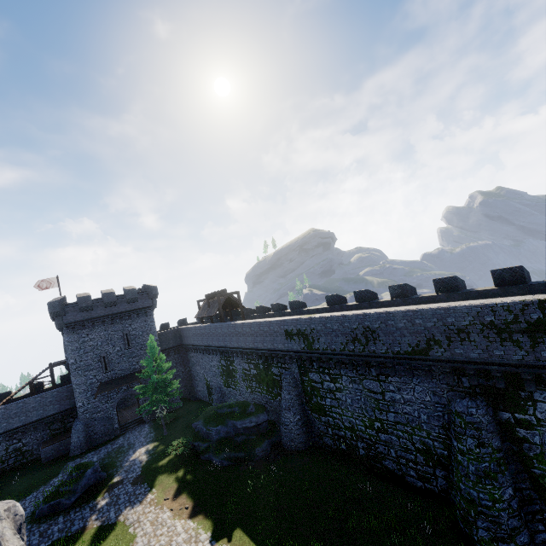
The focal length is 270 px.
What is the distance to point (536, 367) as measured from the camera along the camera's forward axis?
10852 mm

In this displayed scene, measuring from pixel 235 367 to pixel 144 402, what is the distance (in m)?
14.2

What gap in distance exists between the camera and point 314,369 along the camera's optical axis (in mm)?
21062

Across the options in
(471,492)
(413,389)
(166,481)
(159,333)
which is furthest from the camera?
(159,333)

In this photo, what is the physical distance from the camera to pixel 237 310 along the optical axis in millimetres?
36438

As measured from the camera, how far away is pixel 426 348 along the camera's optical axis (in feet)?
45.8

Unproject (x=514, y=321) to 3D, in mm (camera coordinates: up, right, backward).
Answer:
(-1963, 9849, -11117)

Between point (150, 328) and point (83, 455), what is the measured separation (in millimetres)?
14742

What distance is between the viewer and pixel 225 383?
33.0m

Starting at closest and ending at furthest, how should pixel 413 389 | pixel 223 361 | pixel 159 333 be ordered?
pixel 413 389 → pixel 223 361 → pixel 159 333

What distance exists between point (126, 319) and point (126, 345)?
128 inches

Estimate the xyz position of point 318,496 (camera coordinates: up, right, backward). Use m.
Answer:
(-13.53, 2.77, -16.56)

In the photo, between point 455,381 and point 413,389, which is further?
point 413,389

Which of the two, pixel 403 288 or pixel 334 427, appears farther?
pixel 334 427

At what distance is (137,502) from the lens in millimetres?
19469

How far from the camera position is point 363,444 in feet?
60.5

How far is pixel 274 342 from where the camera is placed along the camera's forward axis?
77.7 ft

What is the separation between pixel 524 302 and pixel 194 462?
994 inches

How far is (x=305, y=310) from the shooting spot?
84.8 feet

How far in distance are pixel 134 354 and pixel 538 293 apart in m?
39.2

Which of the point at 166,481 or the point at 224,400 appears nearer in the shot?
the point at 166,481

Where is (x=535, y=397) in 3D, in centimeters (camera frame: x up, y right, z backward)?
(-515, 1089, -1133)

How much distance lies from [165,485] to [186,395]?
20906 mm
